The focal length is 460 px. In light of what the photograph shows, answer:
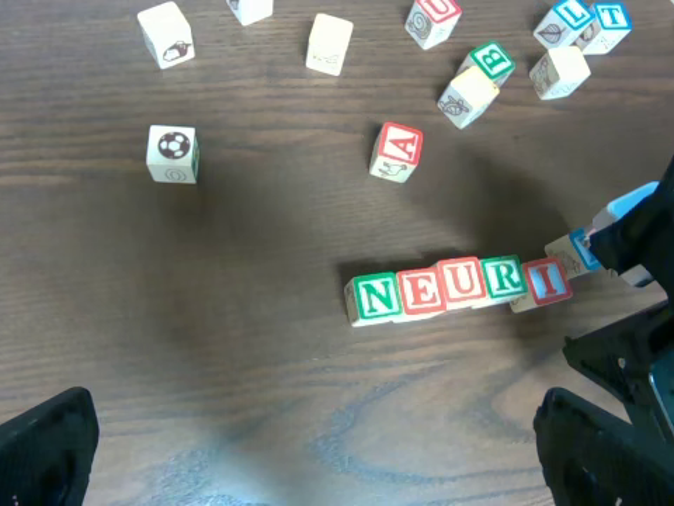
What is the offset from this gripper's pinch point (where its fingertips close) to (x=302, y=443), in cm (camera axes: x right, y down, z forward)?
(-1.6, 8.9, 19.7)

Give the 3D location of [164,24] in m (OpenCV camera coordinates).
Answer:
(-0.128, -0.170, 0.331)

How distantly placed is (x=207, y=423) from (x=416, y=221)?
20.6cm

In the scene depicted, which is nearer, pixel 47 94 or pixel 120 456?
pixel 120 456

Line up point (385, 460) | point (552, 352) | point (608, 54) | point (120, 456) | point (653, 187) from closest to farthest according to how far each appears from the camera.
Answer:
point (653, 187)
point (120, 456)
point (385, 460)
point (552, 352)
point (608, 54)

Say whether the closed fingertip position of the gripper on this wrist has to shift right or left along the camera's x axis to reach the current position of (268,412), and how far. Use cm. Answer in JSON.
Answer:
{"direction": "left", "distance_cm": 3.8}

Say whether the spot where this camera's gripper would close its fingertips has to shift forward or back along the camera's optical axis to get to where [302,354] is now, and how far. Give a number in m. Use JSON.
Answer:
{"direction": "forward", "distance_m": 0.213}

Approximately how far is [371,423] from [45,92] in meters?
0.339

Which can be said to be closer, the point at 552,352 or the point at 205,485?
the point at 205,485

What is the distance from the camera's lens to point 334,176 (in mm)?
351

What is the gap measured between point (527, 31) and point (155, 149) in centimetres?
35.1

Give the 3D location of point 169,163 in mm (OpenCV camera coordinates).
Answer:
(-113, -60, 300)

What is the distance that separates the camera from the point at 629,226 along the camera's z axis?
0.215m

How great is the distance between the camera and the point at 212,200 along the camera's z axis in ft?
1.079

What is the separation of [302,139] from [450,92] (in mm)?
123

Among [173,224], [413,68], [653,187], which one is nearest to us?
[653,187]

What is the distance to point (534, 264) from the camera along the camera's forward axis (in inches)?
12.77

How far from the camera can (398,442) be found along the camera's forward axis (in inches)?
11.92

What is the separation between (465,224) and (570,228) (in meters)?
0.089

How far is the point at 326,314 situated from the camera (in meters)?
0.319

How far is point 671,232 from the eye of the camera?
0.211m

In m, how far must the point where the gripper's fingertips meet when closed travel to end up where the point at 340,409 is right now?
0.219

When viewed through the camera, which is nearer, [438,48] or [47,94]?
[47,94]

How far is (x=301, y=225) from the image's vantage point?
33.5 cm

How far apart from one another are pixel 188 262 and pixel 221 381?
0.084 meters

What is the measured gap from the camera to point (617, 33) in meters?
0.408

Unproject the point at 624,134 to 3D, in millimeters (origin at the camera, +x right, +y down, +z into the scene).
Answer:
(252, -104, 412)
